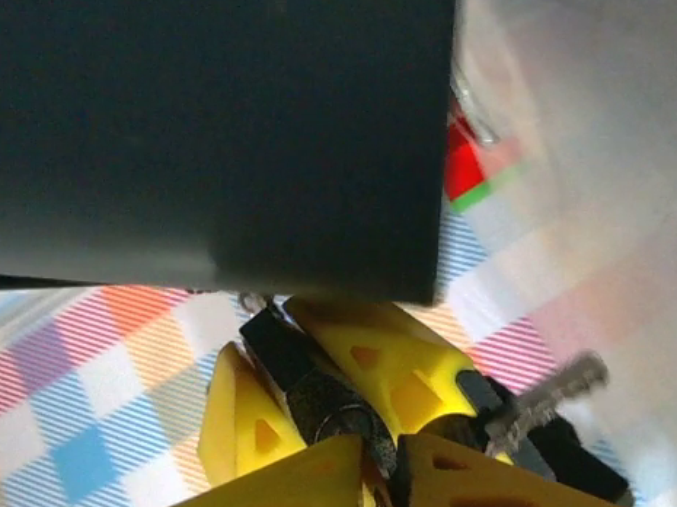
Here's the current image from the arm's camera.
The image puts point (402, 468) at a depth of 0.08 metres.
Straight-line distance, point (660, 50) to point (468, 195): 0.30 metres.
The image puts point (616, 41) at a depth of 0.14 metres.
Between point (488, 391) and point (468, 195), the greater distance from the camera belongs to point (468, 195).
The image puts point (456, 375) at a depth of 0.12 metres.
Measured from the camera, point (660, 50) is 0.12 metres away.
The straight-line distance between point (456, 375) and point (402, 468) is 0.04 metres.
